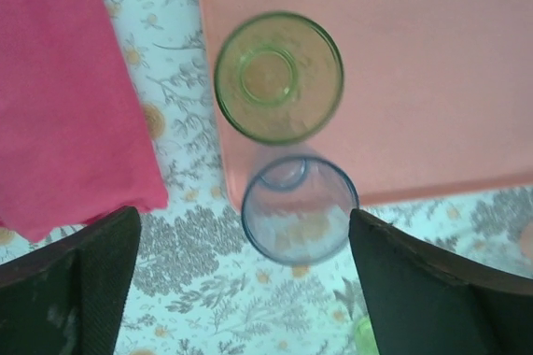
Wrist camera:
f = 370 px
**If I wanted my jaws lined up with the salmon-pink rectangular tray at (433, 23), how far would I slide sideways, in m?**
0.185 to the right

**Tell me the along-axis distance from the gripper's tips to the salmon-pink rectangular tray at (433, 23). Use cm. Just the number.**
25.9

